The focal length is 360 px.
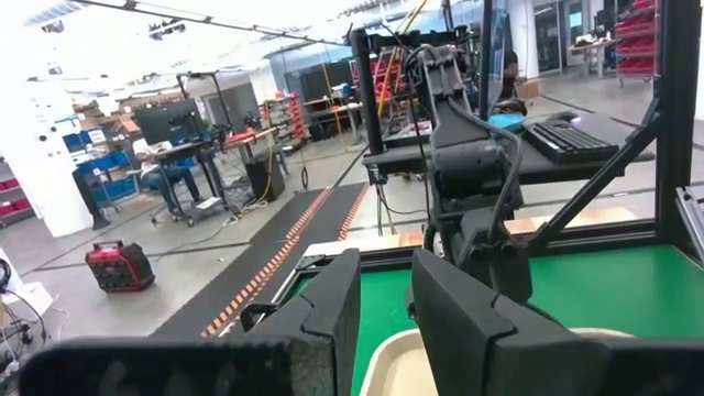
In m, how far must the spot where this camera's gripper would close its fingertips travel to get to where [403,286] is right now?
0.708

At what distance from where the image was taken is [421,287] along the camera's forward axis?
0.095m

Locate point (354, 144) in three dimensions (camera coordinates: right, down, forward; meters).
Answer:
(-0.012, -1.145, 7.146)

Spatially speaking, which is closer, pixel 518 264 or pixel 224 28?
pixel 518 264

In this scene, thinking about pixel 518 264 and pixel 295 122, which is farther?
pixel 295 122

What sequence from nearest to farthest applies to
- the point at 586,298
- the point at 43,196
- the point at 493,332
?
1. the point at 493,332
2. the point at 586,298
3. the point at 43,196

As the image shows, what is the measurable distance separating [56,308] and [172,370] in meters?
4.887

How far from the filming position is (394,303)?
2.435ft

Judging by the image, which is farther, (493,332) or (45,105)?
(45,105)

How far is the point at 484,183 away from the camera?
34.0cm

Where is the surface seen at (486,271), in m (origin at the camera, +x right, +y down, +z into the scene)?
(0.110, 0.058, 0.298)

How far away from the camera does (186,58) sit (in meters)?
5.709

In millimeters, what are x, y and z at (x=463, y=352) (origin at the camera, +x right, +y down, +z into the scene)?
(21, 30, 70)

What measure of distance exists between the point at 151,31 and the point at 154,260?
3.608 metres

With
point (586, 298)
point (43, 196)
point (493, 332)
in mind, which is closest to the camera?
point (493, 332)

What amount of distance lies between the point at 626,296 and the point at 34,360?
769 mm

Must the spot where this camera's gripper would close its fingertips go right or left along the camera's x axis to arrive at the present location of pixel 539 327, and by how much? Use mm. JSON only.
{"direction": "right", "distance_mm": 22}

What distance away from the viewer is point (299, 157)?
22.930 ft

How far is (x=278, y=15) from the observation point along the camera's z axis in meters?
5.852

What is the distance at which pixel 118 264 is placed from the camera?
3551 mm

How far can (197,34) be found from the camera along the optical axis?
5.636m

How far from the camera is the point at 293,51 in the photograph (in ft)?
19.890

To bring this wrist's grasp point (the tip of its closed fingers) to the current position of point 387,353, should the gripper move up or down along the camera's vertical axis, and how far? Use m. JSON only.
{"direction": "down", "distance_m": 0.227}

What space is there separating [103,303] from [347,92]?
4717mm

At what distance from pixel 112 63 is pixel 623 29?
757.8 centimetres

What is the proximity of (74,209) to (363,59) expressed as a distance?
6.216 metres

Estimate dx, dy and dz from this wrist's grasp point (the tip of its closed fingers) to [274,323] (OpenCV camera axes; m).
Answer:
(-0.024, 0.003, -0.047)
